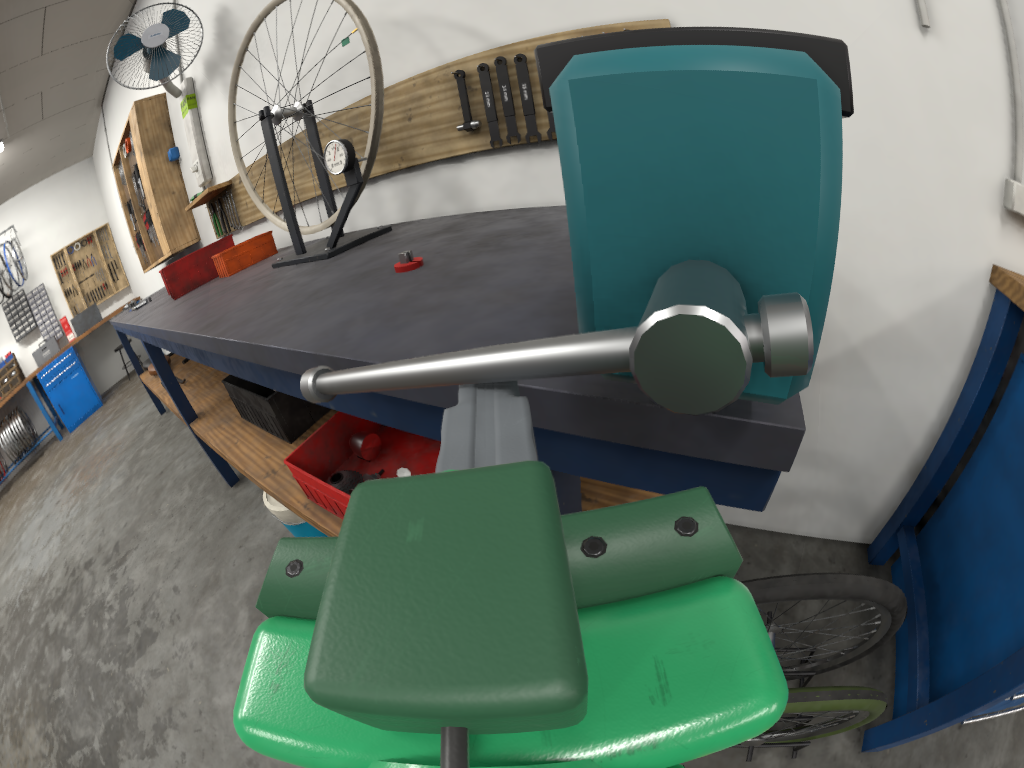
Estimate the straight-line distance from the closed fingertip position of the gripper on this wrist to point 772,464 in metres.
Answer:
0.14

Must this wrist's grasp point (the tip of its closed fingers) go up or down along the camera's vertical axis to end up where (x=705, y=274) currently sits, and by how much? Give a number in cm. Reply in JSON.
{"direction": "up", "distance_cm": 3.0}

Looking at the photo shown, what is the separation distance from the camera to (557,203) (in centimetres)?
74.8

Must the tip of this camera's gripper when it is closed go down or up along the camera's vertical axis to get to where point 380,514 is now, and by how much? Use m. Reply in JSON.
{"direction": "down", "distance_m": 0.016}

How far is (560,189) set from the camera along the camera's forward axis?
0.73 m

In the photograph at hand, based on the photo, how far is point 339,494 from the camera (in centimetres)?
68.2

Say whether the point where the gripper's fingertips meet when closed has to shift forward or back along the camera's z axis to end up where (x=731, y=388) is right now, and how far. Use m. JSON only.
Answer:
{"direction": "back", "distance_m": 0.078}

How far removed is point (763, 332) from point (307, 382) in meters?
0.20

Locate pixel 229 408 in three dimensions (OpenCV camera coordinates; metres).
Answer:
(-1.158, 0.100, 1.315)

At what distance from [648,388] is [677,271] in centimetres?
3.5

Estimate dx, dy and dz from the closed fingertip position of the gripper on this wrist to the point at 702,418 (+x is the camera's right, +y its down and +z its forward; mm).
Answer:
(99, 15, 14)

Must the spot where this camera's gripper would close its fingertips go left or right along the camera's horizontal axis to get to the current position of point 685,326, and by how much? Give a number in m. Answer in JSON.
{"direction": "right", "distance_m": 0.045}

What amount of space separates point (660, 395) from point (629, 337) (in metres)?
0.02

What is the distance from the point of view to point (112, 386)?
3.33 meters

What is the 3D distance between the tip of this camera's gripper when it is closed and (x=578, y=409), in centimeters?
6.6

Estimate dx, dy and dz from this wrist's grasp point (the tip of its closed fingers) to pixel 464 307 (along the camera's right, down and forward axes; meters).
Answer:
(-0.033, -0.067, 0.170)

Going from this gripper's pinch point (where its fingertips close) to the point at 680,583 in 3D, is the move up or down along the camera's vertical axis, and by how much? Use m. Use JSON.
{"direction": "down", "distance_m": 0.032}

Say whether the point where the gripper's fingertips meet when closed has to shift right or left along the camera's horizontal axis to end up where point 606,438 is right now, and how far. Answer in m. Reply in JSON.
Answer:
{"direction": "right", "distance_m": 0.060}

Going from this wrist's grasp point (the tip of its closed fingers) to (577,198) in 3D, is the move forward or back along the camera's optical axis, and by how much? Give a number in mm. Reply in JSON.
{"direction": "back", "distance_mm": 46}

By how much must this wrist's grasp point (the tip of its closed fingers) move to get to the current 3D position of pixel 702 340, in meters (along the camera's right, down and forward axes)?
(0.049, -0.011, -0.080)
